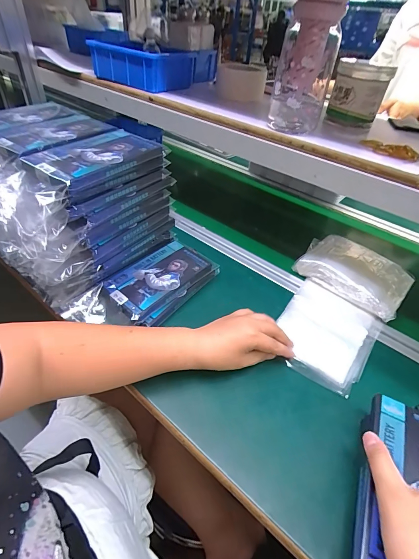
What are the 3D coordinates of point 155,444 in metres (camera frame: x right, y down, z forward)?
(-0.100, 0.301, 0.559)

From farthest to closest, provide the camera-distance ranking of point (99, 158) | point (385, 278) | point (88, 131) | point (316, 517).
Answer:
point (385, 278), point (88, 131), point (99, 158), point (316, 517)

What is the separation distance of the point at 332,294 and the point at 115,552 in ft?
1.47

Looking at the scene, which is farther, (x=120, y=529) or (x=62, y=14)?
(x=62, y=14)

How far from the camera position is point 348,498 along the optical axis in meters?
0.32

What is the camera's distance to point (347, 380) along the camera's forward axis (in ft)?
1.34

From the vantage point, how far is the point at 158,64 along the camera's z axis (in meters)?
0.55

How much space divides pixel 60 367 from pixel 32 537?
0.16 metres

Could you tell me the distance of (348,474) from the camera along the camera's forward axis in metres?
0.33

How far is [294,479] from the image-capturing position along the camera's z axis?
0.34 metres

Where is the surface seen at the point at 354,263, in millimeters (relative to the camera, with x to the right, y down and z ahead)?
(259, -29, 534)

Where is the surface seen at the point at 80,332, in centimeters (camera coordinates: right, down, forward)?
(-15.0, 6.1, 34.5)

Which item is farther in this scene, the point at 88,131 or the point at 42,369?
the point at 88,131

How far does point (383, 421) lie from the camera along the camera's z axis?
328mm

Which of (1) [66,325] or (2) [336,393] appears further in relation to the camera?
(2) [336,393]

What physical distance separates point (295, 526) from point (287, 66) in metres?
0.55

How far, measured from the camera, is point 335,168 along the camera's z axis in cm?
41.2

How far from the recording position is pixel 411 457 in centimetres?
30.6

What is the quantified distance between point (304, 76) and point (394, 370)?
425 millimetres

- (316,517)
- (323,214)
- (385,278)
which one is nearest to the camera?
(316,517)

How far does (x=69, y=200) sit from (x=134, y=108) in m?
0.36

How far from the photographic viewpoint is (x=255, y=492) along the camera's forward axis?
1.097ft

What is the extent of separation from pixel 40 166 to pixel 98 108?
1.363 ft
